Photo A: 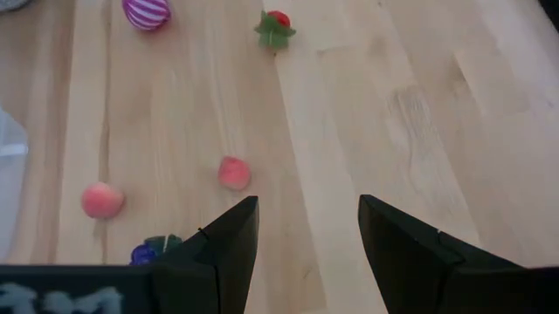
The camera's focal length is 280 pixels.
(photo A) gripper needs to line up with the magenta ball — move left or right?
left
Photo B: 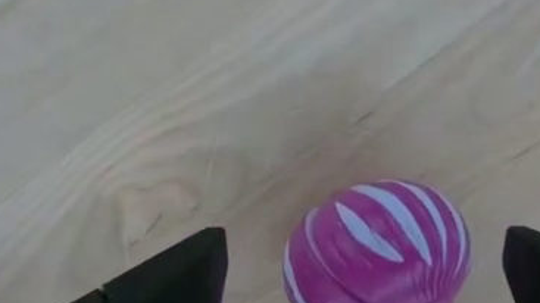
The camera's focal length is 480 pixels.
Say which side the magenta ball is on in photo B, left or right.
right
